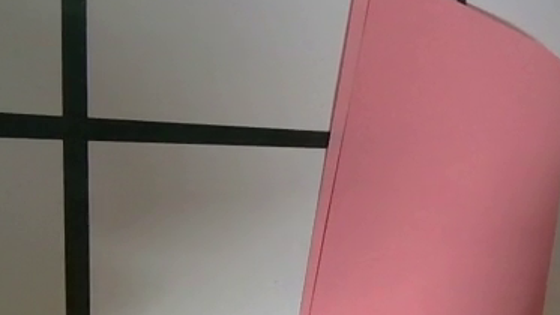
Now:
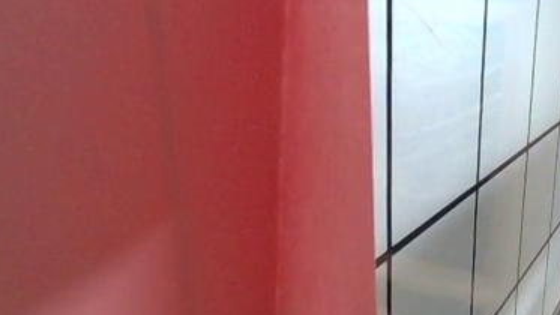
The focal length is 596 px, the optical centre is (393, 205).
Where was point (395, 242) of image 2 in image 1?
out of view
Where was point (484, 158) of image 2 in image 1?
out of view
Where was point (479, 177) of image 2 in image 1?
out of view
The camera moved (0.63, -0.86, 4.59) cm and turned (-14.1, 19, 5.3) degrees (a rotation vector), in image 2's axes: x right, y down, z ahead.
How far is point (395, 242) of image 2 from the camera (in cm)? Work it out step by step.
Match in image 1: out of view, so can't triangulate
Depth: about 23.1 cm
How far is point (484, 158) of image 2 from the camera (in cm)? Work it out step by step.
Match in image 1: out of view, so can't triangulate
Depth: about 31.4 cm
